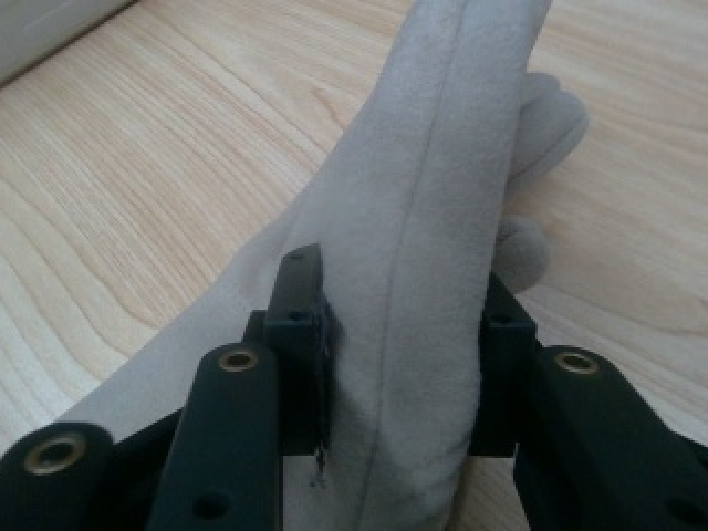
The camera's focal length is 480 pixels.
Is the surface at <109, 275> at less than 80 millimeters from the camera?
(A) No (B) Yes

A

Is the surface at <51, 304> at less than 300 millimeters from the camera?
(A) No (B) Yes

B

Is the surface at <605, 282> at less than 50 millimeters from the camera?
(A) No (B) Yes

A

Is the surface at <461, 151> at less than 46 millimeters from the camera?
(A) Yes (B) No

B

Is the surface at <69, 125> at less than 400 millimeters from the camera?
(A) No (B) Yes

B

Is the surface at <567, 34> at less than 400 millimeters from the camera?
(A) No (B) Yes

B

